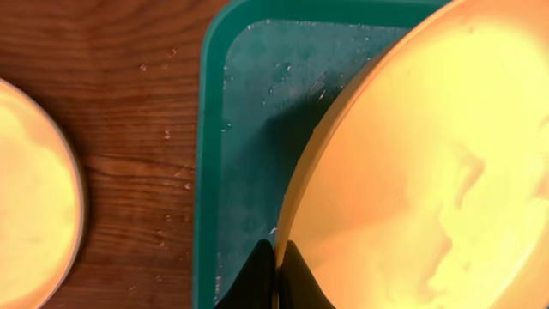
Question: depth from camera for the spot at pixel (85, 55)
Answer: 195 millimetres

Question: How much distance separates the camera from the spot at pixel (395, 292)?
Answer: 118 millimetres

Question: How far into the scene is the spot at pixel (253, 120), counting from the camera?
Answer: 198 millimetres

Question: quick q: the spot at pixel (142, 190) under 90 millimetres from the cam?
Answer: no

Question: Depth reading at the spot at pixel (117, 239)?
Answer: 202 millimetres

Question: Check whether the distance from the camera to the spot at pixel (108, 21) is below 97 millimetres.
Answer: no

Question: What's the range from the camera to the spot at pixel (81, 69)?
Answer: 195 millimetres

